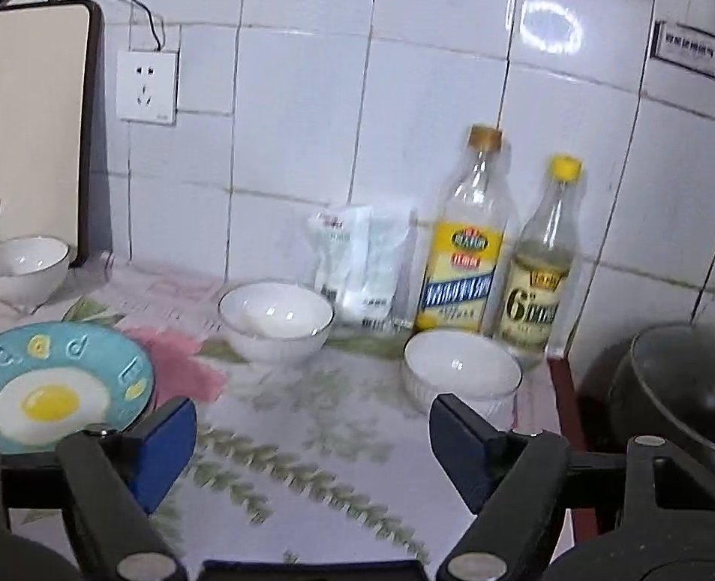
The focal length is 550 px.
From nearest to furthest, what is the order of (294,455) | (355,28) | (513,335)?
(294,455) < (355,28) < (513,335)

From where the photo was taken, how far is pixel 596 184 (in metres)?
0.579

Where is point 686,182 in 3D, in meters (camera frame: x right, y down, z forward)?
(0.379, -0.120, 0.551)

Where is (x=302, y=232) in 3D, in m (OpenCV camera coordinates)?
(-0.066, -0.071, 0.678)

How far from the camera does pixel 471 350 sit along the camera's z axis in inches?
22.40

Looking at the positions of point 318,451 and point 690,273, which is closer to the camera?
point 318,451

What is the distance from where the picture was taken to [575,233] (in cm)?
57.1

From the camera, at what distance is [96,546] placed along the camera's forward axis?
0.058m

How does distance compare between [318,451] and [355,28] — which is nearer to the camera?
[318,451]

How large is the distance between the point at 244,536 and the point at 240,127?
0.456 meters

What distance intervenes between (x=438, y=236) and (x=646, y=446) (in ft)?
1.648

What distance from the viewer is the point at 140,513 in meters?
0.067

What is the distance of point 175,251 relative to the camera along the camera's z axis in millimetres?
727

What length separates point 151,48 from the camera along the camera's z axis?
0.607 m

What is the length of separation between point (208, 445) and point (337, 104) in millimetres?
385

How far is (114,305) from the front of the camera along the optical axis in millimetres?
636

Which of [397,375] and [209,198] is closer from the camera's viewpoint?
[397,375]

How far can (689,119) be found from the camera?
0.522 metres

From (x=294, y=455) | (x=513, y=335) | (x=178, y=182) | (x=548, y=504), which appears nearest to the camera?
(x=548, y=504)

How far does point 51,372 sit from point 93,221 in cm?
32.6

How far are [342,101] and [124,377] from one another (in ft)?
1.216

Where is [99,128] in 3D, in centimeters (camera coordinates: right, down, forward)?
(-34.1, -21.6, 66.7)

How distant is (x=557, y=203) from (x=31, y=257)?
0.636m
